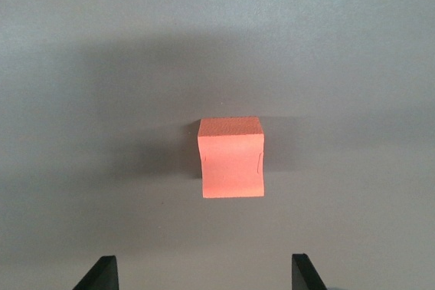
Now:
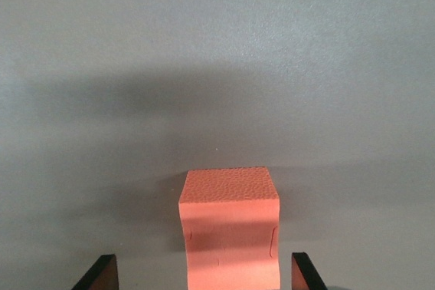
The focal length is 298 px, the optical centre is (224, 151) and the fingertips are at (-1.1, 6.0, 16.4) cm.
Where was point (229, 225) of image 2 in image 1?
[230, 152]
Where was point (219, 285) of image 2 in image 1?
[223, 193]
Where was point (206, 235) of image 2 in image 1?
[215, 158]
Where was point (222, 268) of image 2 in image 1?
[226, 181]
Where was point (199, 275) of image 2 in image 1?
[210, 186]
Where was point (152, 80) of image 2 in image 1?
[171, 46]
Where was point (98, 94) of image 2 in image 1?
[125, 55]
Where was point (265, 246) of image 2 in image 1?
[254, 166]
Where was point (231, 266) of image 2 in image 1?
[232, 179]
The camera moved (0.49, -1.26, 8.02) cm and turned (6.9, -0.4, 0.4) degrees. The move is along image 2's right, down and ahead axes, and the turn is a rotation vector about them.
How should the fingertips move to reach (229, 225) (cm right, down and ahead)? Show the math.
Match in image 1: (230, 152)
Lens distortion: small
Corrected for the turn = (230, 152) rotated by (-6.9, 0.4, -0.4) degrees = (232, 188)
Parallax in y = 188 - 225 = -37 px
Pixels from centre = 188 - 151 = 37 px
Depth = (focal length · move down - pixels from centre · move ahead) / parallax = (298 · (-1.26) - 37 · 8.02) / (-37) = (-375.48 - 296.74) / (-37) = -672.22 / (-37) = 18.2 cm
Right of the camera = (x - centre x) · depth / focal length = (229 - 224) · 18.2 / 298 = 0.3 cm
Down from the camera = (y - centre y) · depth / focal length = (225 - 151) · 18.2 / 298 = 4.5 cm
From the fingertips = (right, down, depth) - fingertips = (0.3, 4.5, 18.2) - (-1.1, 6.0, 16.4) = (1.4, -1.5, 1.8) cm
If I closed now, would that point be between the fingertips? no
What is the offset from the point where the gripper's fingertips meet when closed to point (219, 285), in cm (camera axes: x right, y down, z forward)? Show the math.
Match in image 1: (223, 193)
Lens distortion: small
Corrected for the turn = (223, 193) rotated by (-6.9, 0.4, -0.4) degrees = (226, 230)
Parallax in y = 230 - 285 = -55 px
Pixels from centre = 230 - 151 = 79 px
Depth = (focal length · move down - pixels from centre · move ahead) / parallax = (298 · (-1.26) - 79 · 8.02) / (-55) = (-375.48 - 633.58) / (-55) = -1009.06 / (-55) = 18.3 cm
Right of the camera = (x - centre x) · depth / focal length = (219 - 224) · 18.3 / 298 = -0.3 cm
Down from the camera = (y - centre y) · depth / focal length = (285 - 151) · 18.3 / 298 = 8.2 cm
From the fingertips = (right, down, depth) - fingertips = (-0.3, 8.2, 18.3) - (-1.1, 6.0, 16.4) = (0.8, 2.2, 1.9) cm
If I closed now, would that point be between the fingertips? no
